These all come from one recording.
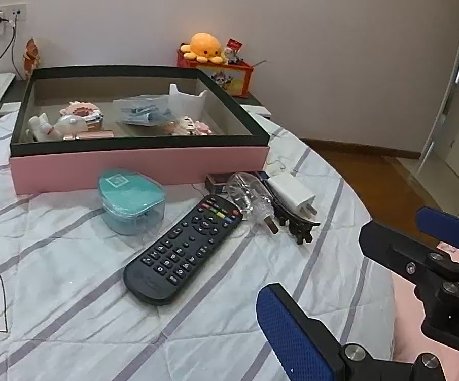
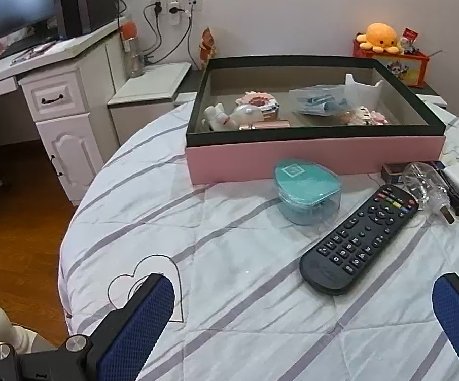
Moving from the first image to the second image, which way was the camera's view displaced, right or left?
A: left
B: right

A

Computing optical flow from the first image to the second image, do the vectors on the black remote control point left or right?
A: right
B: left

A

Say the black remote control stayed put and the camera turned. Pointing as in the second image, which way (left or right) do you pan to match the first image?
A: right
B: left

A

